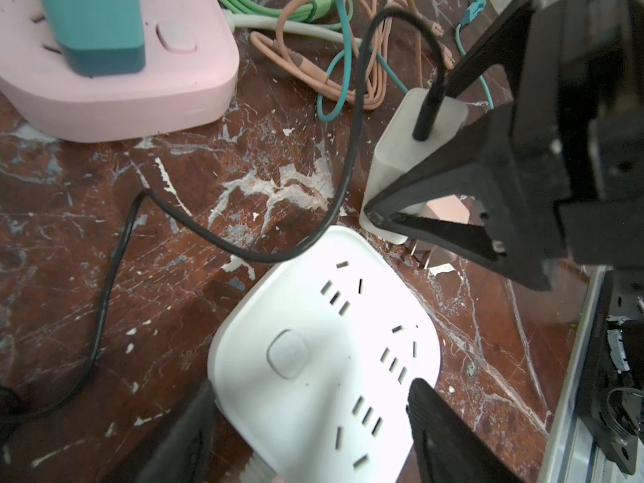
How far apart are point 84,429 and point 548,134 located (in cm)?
17.1

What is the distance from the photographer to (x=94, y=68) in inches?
3.79

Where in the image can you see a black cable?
[108,284]

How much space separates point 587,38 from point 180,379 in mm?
175

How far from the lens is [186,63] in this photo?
0.121 metres

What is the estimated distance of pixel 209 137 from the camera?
14.9 cm

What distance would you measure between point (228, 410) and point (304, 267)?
0.058 meters

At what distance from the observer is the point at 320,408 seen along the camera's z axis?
0.360 feet

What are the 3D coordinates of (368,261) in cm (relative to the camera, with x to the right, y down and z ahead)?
(2.3, 0.9, 14.0)

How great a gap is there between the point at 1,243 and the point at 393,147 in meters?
0.163

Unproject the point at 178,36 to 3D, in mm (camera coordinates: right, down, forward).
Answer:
(-66, -88, 121)

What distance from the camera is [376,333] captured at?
0.131 metres

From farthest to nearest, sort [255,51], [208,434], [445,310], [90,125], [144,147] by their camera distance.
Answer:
[445,310] > [255,51] > [144,147] > [90,125] > [208,434]

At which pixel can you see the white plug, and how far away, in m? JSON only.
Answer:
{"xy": [394, 159], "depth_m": 0.122}

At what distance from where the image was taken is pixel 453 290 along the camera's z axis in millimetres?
210

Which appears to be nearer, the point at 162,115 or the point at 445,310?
the point at 162,115

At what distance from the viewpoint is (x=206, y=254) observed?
5.24 inches

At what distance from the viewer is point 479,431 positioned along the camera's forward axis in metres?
0.187

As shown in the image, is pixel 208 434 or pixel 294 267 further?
pixel 294 267
